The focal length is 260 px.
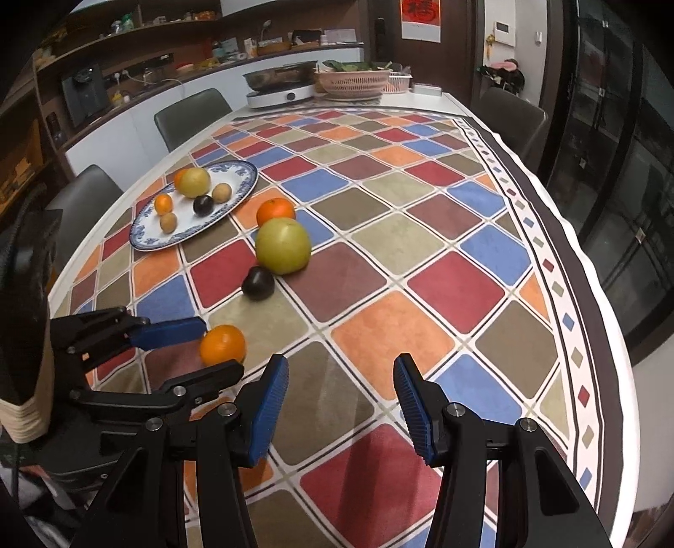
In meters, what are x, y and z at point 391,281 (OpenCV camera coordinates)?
(0.042, -0.008, 0.213)

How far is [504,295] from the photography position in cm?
19.7

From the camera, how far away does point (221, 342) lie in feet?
0.524

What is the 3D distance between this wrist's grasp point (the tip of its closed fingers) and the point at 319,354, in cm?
5.2

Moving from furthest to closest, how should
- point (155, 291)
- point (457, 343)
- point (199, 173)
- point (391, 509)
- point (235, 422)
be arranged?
point (199, 173) → point (155, 291) → point (457, 343) → point (391, 509) → point (235, 422)

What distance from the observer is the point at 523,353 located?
6.41 inches

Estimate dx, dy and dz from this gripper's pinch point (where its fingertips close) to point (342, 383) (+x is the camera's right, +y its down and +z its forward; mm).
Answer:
(0, 25, 35)

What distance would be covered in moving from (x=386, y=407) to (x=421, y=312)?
0.078 meters

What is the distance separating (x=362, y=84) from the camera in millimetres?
578

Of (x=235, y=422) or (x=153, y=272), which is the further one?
(x=153, y=272)

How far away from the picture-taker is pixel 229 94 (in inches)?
50.12

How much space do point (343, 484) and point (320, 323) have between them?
115 mm

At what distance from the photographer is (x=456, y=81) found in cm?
154.8

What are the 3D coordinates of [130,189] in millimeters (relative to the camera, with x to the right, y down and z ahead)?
(-509, -244, 438)

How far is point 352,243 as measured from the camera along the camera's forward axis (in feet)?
0.797

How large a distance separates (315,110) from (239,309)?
0.645 m

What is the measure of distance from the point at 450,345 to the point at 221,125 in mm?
848

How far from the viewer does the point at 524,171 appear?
341mm

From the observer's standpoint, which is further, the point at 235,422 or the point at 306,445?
the point at 306,445

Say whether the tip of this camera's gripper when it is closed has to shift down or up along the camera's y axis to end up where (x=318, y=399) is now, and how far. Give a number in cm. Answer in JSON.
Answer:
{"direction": "down", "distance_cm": 3.4}

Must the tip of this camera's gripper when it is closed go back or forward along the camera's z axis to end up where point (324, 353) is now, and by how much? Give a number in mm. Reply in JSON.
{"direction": "forward", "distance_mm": 49}

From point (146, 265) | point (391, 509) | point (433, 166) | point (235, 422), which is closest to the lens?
point (235, 422)

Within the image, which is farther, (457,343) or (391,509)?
(457,343)

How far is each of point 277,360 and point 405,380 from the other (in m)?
0.057

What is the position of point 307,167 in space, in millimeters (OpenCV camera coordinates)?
(-49, -183, 352)

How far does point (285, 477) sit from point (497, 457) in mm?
122

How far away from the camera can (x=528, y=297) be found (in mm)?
193
